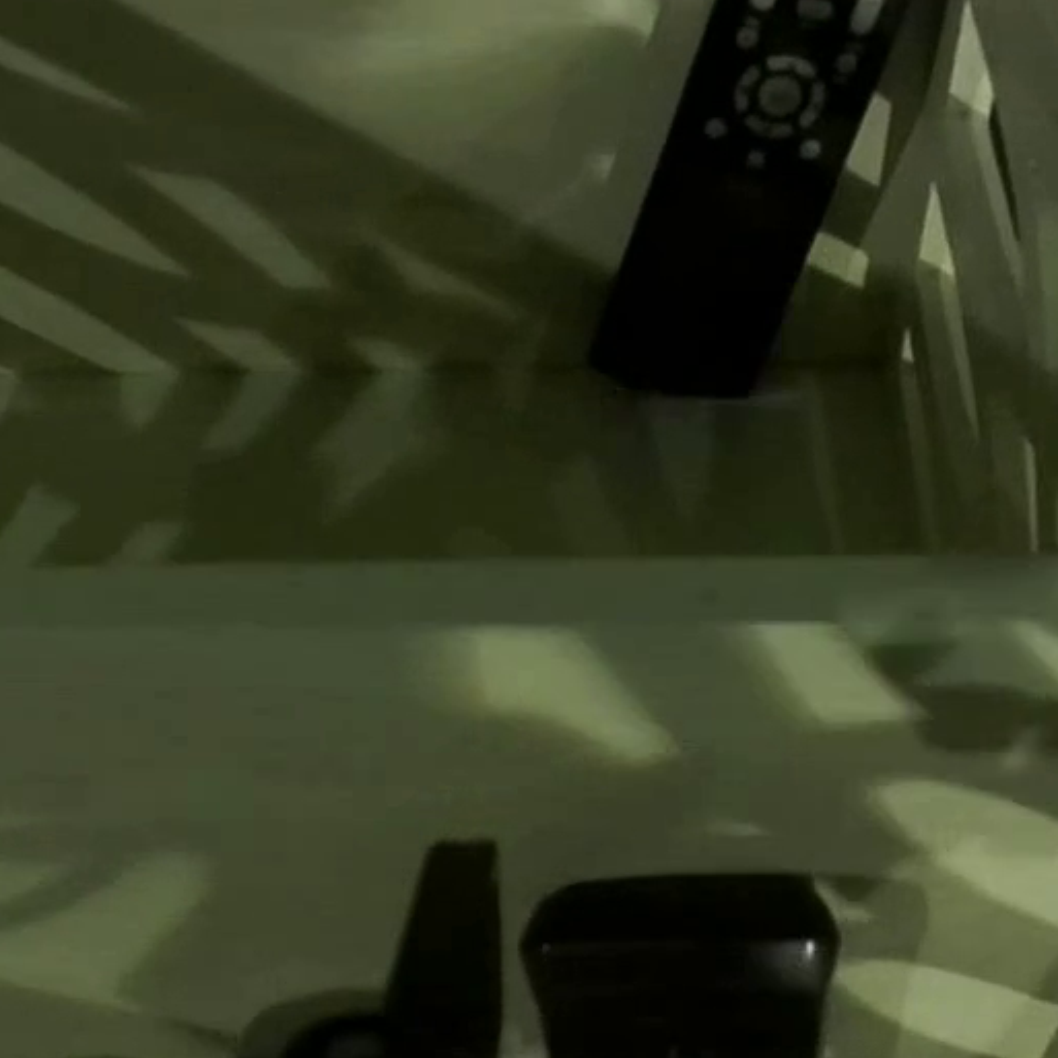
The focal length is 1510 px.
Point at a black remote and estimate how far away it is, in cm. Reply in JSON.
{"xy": [805, 19], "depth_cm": 43.2}
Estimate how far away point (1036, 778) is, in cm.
23.2
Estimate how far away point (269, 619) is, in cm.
20.2
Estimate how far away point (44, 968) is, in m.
0.285
